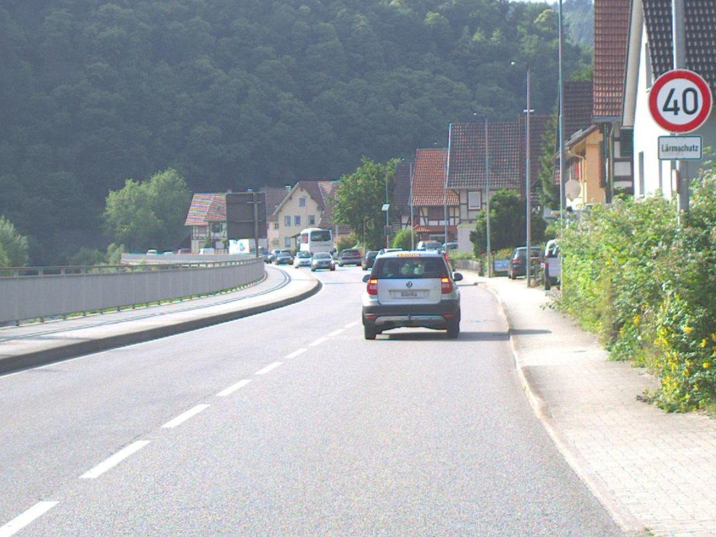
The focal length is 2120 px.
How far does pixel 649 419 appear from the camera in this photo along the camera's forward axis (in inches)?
756

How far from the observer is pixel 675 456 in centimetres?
1581

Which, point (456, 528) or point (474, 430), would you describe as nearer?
point (456, 528)

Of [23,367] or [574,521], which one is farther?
[23,367]

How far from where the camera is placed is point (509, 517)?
1250 centimetres

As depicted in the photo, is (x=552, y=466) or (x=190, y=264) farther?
(x=190, y=264)

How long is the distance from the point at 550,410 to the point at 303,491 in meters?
6.83

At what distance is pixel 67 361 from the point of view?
31242mm

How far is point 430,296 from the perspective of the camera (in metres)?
38.1

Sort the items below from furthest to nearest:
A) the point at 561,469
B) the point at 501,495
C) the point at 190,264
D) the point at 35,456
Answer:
the point at 190,264, the point at 35,456, the point at 561,469, the point at 501,495

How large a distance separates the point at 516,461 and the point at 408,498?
255cm

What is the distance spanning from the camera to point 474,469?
50.6 feet

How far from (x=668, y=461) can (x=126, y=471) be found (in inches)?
154

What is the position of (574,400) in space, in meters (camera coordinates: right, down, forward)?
(2.18, 1.31, 21.22)

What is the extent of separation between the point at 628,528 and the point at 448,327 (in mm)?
26733

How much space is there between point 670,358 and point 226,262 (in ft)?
171

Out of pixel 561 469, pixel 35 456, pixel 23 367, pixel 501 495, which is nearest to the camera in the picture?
pixel 501 495

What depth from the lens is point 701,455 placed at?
15.6 m

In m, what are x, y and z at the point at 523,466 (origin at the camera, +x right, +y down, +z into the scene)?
(1.21, 1.44, 15.48)

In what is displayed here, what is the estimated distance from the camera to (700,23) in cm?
5453

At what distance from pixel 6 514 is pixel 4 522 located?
1.01ft

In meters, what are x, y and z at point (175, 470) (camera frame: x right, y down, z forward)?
(-1.31, 1.44, 15.18)

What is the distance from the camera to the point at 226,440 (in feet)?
58.2
